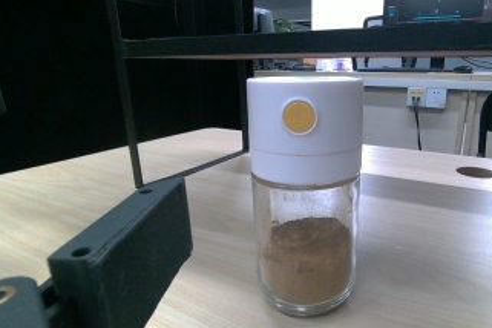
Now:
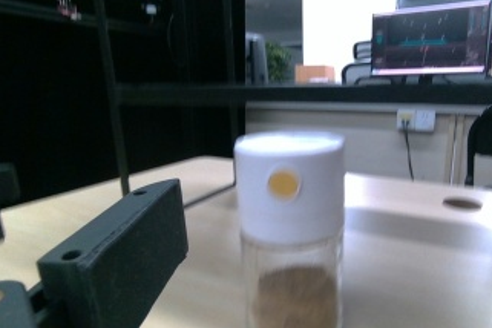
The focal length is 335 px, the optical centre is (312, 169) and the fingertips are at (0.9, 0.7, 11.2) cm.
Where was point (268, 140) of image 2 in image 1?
[282, 78]
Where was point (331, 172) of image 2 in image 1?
[350, 106]
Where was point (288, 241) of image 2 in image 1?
[302, 183]
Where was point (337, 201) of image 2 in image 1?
[355, 141]
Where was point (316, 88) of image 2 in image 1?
[330, 31]
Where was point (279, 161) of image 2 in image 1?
[295, 93]
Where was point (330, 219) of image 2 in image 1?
[347, 158]
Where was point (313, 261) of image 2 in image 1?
[327, 206]
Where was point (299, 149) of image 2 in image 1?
[316, 81]
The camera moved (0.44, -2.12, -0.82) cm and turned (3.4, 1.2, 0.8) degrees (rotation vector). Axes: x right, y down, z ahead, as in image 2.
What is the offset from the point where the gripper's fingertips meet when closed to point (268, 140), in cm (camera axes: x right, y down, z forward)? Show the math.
In image 1: (282, 78)
Lens distortion: small
Corrected for the turn = (282, 78) rotated by (-3.4, -1.2, -0.8) degrees = (274, 99)
Disparity in y = 99 − 140 = -41 px
Pixels from centre = 99 − 169 = -70 px
Depth = (focal length × move down − pixels from centre × move ahead) / disparity = (335 × (-2.12) − (-70) × (-0.82)) / (-41) = (-710.2 − 57.4) / (-41) = -767.6 / (-41) = 18.7 cm
Right of the camera = (x − centre x) × depth / focal length = (268 − 312) × 18.7 / 335 = -2.5 cm
Down from the camera = (y − centre y) × depth / focal length = (140 − 169) × 18.7 / 335 = -1.6 cm
Offset = (right, down, depth) − fingertips = (-2.5, -1.6, 18.7) − (0.9, 0.7, 11.2) = (-3.4, -2.3, 7.5) cm
Between the fingers? no
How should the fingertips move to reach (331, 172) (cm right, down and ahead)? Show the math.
In image 1: (350, 106)
Lens distortion: small
Corrected for the turn = (350, 106) rotated by (-3.4, -1.2, -0.8) degrees = (342, 126)
Disparity in y = 126 − 172 = -46 px
Pixels from centre = 126 − 169 = -43 px
Depth = (focal length × move down − pixels from centre × move ahead) / disparity = (335 × (-2.12) − (-43) × (-0.82)) / (-46) = (-710.2 − 35.26) / (-46) = -745.46 / (-46) = 16.2 cm
Right of the camera = (x − centre x) × depth / focal length = (331 − 312) × 16.2 / 335 = 0.9 cm
Down from the camera = (y − centre y) × depth / focal length = (172 − 169) × 16.2 / 335 = 0.1 cm
Offset = (right, down, depth) − fingertips = (0.9, 0.1, 16.2) − (0.9, 0.7, 11.2) = (0.0, -0.6, 5.0) cm
Between the fingers? no
